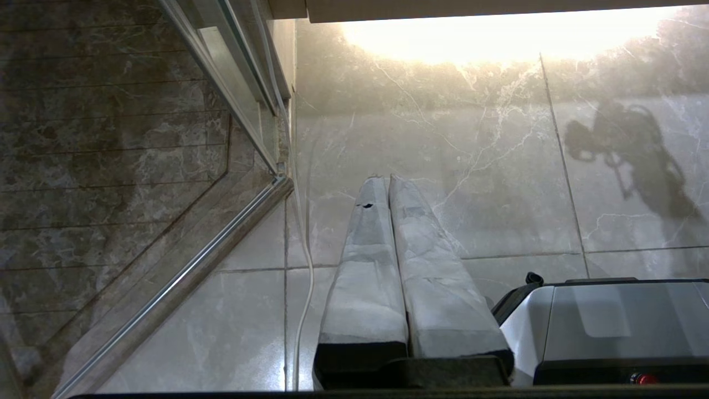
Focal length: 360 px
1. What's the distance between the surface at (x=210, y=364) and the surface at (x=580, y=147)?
approximately 76.1 centimeters
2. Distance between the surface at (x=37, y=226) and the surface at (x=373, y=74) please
approximately 66.2 centimeters
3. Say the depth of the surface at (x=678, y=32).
approximately 75.7 centimeters
